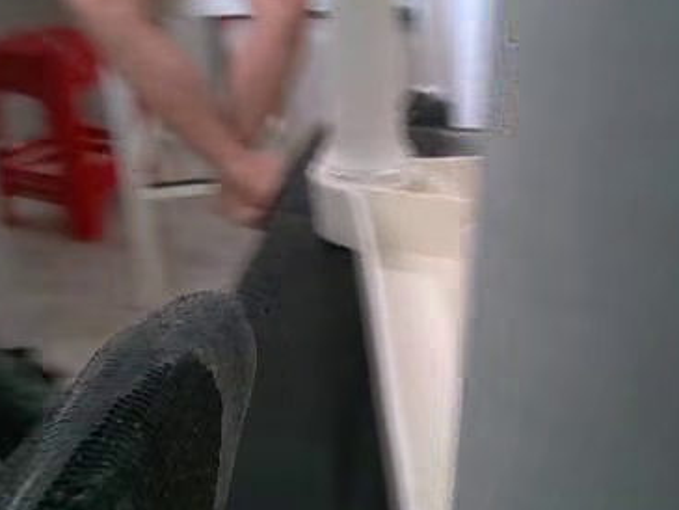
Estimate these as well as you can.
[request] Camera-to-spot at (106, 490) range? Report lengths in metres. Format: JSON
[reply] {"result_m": 0.066}
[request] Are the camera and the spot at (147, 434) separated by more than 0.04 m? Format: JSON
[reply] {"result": true}
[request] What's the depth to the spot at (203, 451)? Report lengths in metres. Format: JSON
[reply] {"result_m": 0.082}
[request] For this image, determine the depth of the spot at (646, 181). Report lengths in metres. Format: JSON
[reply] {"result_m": 0.069}
